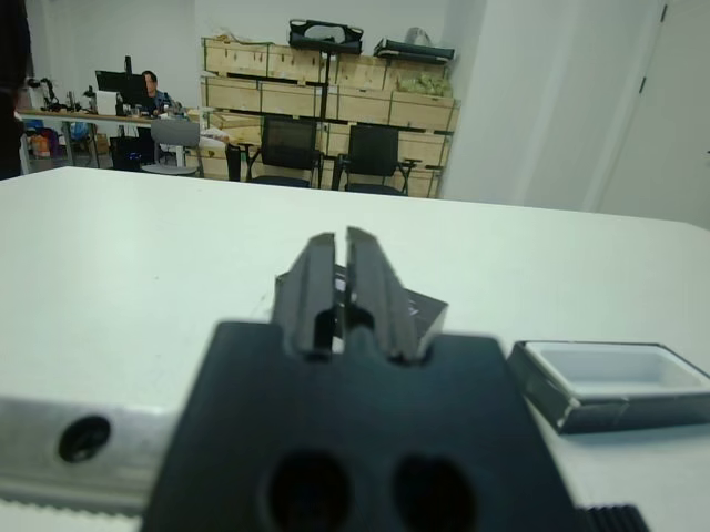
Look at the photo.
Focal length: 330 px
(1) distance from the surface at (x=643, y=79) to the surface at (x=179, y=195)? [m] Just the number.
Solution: 3.14
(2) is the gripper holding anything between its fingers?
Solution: no, there doesn't look to be anything between its fingers.
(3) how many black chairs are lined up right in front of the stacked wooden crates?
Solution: there are two black chairs in front of the crates.
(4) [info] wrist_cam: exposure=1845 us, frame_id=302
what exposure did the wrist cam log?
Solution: the wrist cam logged an exposure of 1845 us.
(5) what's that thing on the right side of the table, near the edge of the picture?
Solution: an open dark box with a white inside
